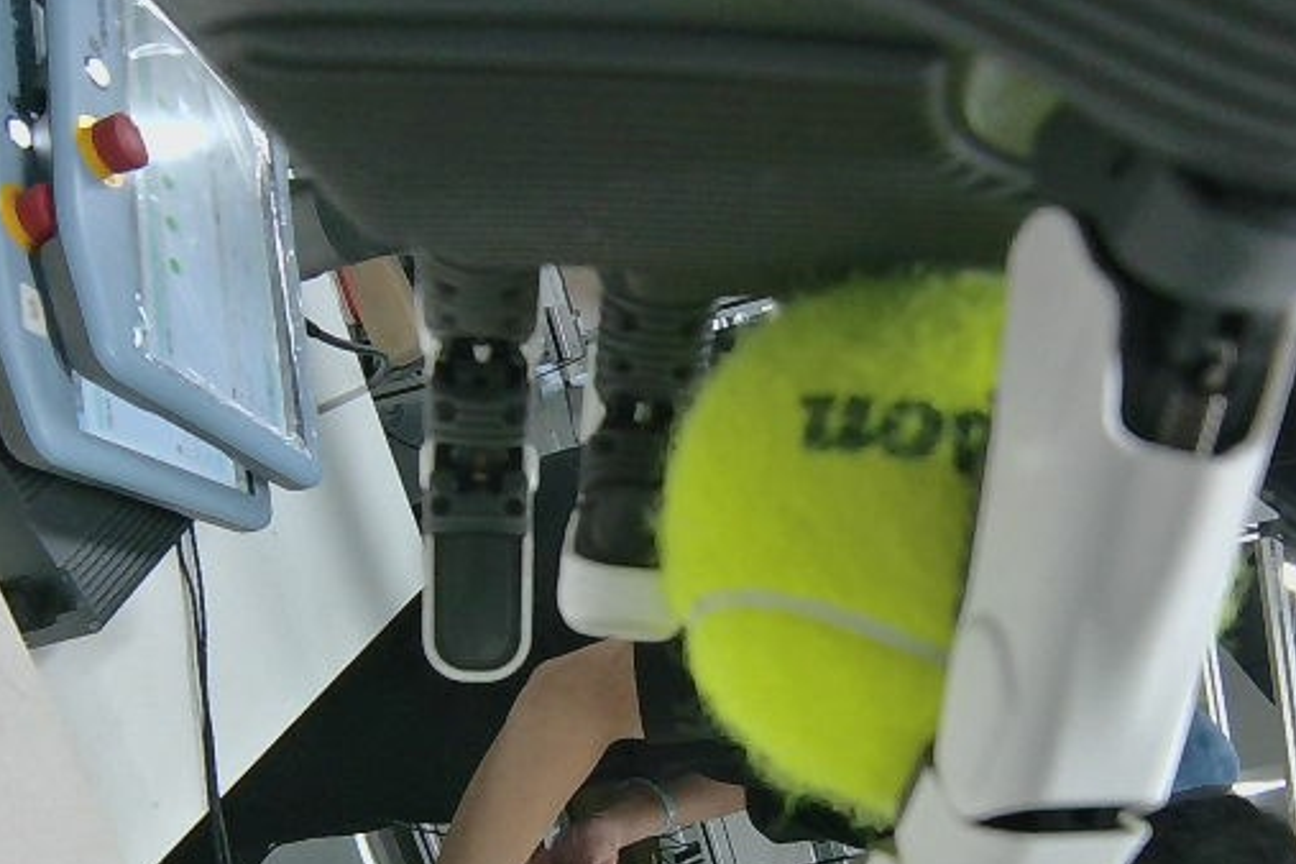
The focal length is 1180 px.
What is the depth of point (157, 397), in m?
0.621
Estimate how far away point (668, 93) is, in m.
0.081
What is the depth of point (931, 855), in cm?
10.3
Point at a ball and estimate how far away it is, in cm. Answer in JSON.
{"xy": [860, 530], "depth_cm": 10.4}
